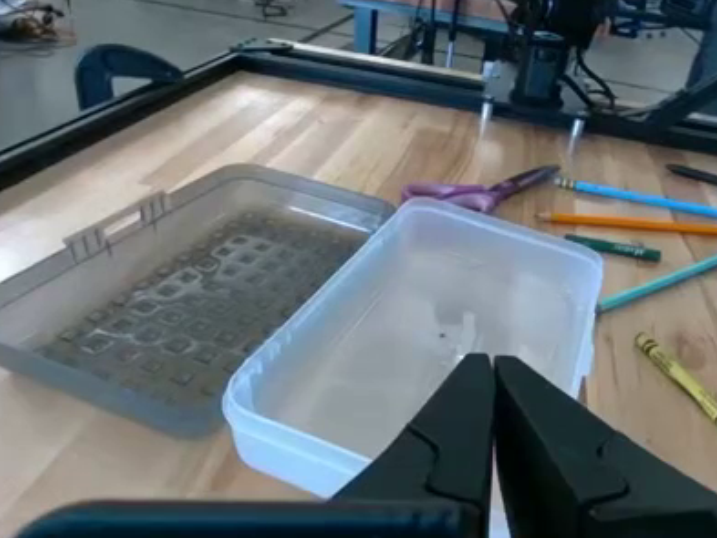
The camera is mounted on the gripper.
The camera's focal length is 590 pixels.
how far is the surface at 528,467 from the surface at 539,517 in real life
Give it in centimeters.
0.6 centimeters
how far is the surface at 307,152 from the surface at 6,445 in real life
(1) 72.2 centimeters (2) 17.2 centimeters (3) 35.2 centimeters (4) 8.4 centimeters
(3) 35.2 centimeters
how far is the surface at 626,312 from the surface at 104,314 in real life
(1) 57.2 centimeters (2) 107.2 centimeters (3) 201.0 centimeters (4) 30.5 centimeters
(4) 30.5 centimeters
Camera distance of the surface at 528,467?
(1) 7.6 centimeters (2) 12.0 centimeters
(1) 7.6 centimeters
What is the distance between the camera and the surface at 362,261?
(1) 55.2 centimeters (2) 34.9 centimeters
(2) 34.9 centimeters
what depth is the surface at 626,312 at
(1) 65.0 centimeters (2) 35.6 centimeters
(2) 35.6 centimeters
